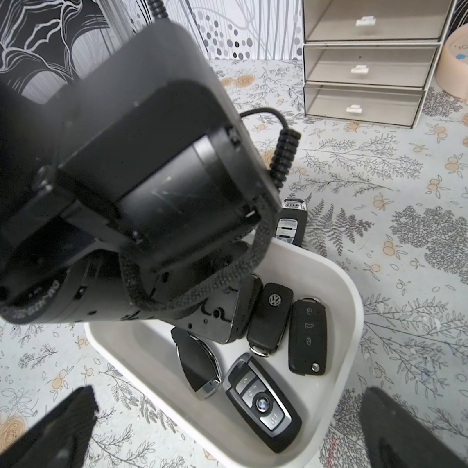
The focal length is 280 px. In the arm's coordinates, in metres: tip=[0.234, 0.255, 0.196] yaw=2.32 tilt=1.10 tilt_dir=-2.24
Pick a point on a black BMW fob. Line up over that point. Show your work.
Black BMW fob: pixel (262, 408)
Spot straight below the gripper: (282, 433)
Gap right in the picture ≈ -0.015 m
Gap up in the picture ≈ 0.017 m
Picture right, in the arm's axes = (cos(yaw), sin(yaw)) = (cos(2.32), sin(2.32)) = (-0.681, 0.732)
Picture up, in the arm's axes = (-sin(yaw), cos(yaw)) = (-0.732, -0.681)
Move = gap right × picture right + gap up × picture up = -0.015 × (-0.681, 0.732) + 0.017 × (-0.732, -0.681) = (-0.002, -0.023) m
Target = tip + move = (0.234, 0.255) + (-0.002, -0.023) = (0.232, 0.232) m
Length of the move = √((-0.002)² + (-0.023)²) = 0.023 m
Lined up to begin with (within 0.02 m)? 0.023 ≥ 0.02, so no
